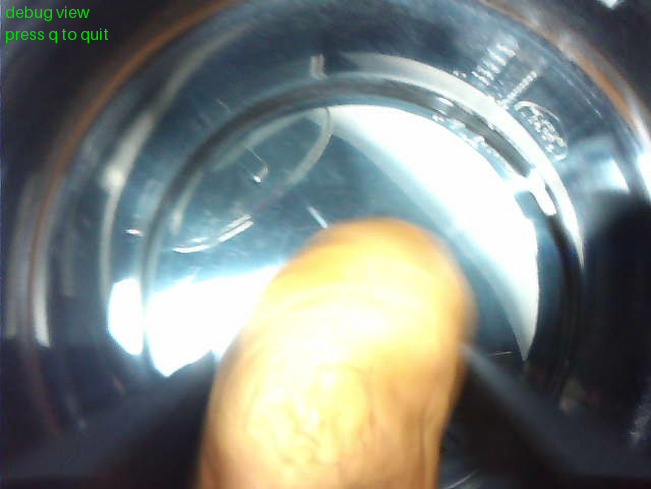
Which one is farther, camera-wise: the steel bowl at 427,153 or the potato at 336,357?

the steel bowl

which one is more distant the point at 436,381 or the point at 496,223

The point at 496,223 is deeper.

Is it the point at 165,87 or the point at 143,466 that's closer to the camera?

Going with the point at 143,466.

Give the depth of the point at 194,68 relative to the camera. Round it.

Approximately 13 cm.

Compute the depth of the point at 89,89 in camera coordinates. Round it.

I'd estimate 12 cm.

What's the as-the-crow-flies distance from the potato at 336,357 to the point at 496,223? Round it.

Just about 9 cm.

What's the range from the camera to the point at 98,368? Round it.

14 cm or so.

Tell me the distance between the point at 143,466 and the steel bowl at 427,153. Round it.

It's about 11 cm.

